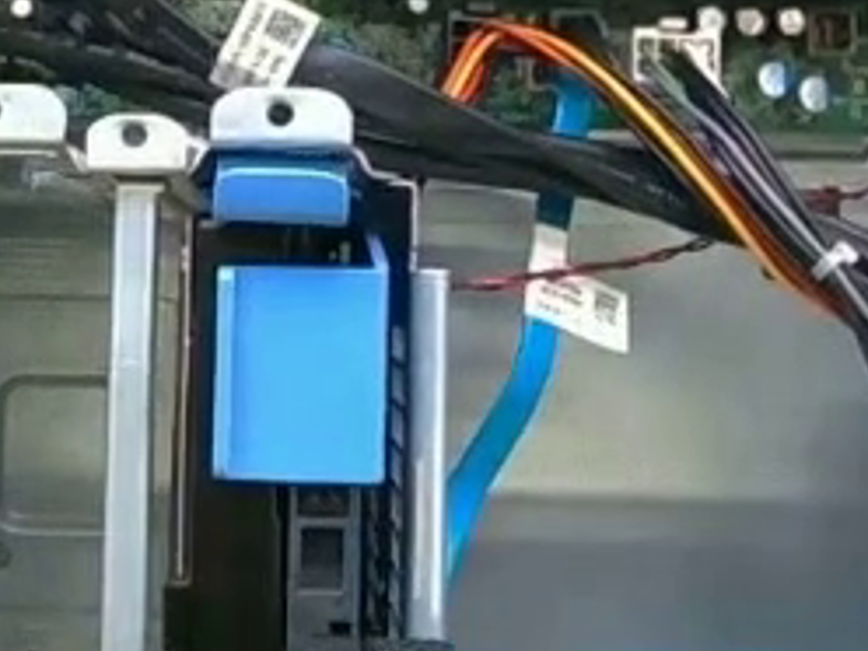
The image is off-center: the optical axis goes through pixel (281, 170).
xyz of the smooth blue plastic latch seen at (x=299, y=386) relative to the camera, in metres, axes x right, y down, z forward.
(0.002, 0.026, 0.169)

